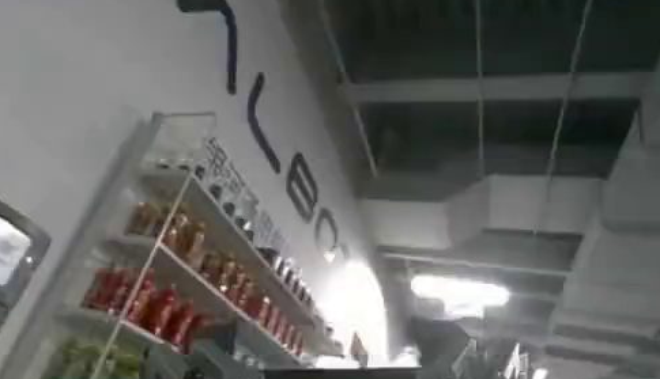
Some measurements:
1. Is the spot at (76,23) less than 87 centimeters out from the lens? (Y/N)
N.
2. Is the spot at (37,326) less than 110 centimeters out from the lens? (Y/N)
N.
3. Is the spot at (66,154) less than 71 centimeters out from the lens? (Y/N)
N.
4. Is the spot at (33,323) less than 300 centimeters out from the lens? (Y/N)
Y.
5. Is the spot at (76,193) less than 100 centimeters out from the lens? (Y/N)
N.
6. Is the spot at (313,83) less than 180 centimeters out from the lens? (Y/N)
N.
